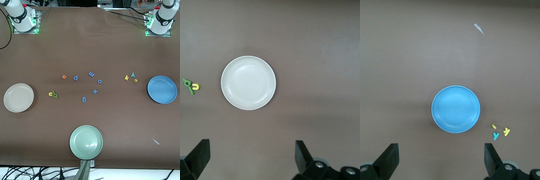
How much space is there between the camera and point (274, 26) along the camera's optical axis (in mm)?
516

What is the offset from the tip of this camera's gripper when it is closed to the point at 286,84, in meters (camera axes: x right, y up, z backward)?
(0.081, 0.081, -0.391)

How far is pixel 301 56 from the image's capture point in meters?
0.538

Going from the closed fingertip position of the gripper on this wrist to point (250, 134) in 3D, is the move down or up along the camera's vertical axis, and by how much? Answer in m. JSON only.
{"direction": "down", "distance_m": 0.119}

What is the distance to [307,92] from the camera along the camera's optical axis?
1.845 ft

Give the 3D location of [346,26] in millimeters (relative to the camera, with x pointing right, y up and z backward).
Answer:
(273, 227, -527)

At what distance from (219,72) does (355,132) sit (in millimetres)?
588

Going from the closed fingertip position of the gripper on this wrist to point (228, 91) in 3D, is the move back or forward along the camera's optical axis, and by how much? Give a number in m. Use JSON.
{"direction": "forward", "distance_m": 0.373}

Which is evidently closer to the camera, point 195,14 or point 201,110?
point 195,14

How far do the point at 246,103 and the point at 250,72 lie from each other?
0.119 metres

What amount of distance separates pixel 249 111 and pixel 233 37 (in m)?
0.281

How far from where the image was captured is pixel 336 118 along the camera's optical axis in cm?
58.4

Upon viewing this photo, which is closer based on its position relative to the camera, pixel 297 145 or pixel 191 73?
pixel 297 145

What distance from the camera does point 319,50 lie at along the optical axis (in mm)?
537

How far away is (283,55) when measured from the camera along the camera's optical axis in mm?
535

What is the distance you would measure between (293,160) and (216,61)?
1.654ft

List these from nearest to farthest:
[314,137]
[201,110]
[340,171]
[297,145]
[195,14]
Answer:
[340,171]
[297,145]
[195,14]
[201,110]
[314,137]

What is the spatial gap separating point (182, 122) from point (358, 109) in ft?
2.300

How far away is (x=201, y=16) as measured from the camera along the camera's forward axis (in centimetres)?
49.8

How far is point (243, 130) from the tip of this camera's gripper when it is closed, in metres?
0.438

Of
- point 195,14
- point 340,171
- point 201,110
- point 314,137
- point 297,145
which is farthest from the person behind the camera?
point 314,137

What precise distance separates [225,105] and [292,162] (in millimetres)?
370

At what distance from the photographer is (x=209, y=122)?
569mm

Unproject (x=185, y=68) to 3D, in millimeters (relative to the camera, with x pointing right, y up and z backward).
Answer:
(-317, 79, -527)

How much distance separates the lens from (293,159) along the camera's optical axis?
0.607m

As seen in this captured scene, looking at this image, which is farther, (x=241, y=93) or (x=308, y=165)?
(x=241, y=93)

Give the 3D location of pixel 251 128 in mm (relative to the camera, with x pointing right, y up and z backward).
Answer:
(-73, -156, -579)
